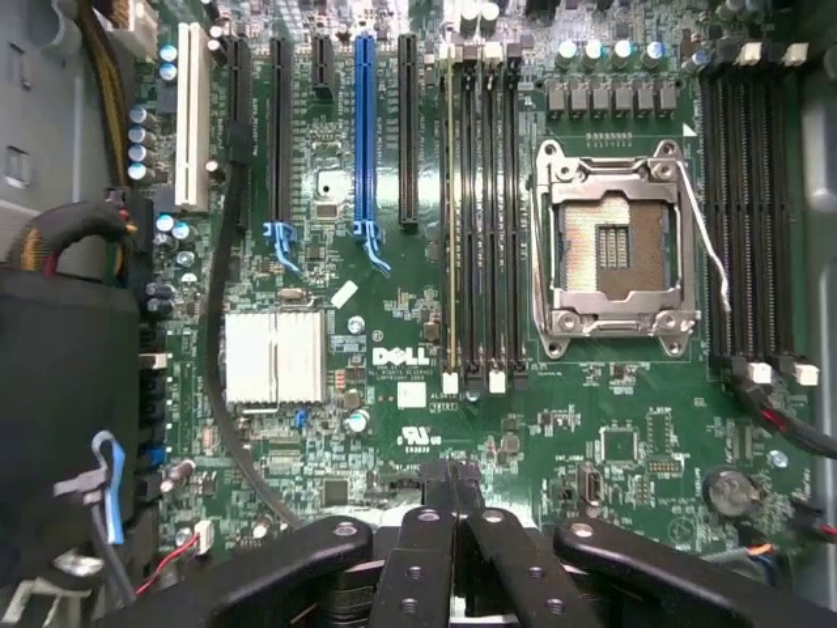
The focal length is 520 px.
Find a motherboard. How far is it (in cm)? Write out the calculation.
Pixel: (501, 264)
Opposite edges: (156, 278), (803, 276)
Size in pixels = sqrt((803 - 156)^2 + (278 - 276)^2) = 647 px
True size: about 30.9 cm
Depth = focal length * true size / size in pixels = 520 * 30.9 / 647 = 24.8 cm
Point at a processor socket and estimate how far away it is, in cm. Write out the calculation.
Pixel: (611, 258)
Opposite edges: (613, 159), (615, 337)
Size in pixels = sqrt((615 - 613)^2 + (337 - 159)^2) = 178 px
True size: about 8.3 cm
Depth = focal length * true size / size in pixels = 520 * 8.3 / 178 = 24.2 cm
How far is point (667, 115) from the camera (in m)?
0.244
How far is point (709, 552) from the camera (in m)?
0.236
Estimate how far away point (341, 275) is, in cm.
24.5
